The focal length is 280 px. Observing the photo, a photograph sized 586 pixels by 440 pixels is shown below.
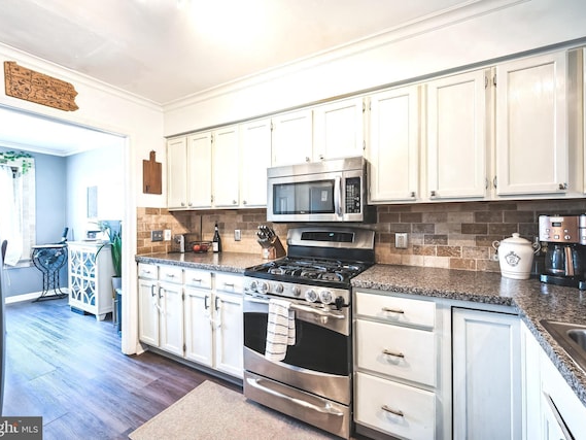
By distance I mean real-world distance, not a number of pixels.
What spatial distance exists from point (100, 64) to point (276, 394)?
2.89 meters

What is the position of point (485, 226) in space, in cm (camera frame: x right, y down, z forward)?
(135, 4, 190)

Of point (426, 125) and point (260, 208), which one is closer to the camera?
point (426, 125)

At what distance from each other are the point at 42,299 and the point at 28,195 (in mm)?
1776

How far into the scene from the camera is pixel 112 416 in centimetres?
198

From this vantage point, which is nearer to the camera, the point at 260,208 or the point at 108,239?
the point at 260,208

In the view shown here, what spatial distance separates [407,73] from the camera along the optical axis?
1.84 m

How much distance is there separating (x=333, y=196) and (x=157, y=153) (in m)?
2.17

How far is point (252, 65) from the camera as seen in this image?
2.31m

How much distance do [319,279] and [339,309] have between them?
21 cm

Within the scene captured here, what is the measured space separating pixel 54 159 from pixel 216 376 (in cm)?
529

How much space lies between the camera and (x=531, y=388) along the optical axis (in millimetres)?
1163

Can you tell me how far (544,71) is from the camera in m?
1.51

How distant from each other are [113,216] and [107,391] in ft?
9.72

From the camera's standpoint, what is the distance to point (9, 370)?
2599 millimetres

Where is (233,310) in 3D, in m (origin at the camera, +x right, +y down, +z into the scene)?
(-0.47, 0.72, 2.22)

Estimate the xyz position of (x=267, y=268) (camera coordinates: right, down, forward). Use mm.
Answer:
(-187, 361, 2083)

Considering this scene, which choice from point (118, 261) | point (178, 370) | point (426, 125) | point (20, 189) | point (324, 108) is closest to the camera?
point (426, 125)

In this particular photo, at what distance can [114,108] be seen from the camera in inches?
109

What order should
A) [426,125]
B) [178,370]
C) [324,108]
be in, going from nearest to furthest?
[426,125] < [324,108] < [178,370]

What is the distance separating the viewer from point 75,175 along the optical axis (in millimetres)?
5215

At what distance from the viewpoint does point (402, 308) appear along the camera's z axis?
61.3 inches

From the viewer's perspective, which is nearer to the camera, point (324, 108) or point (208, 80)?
point (324, 108)
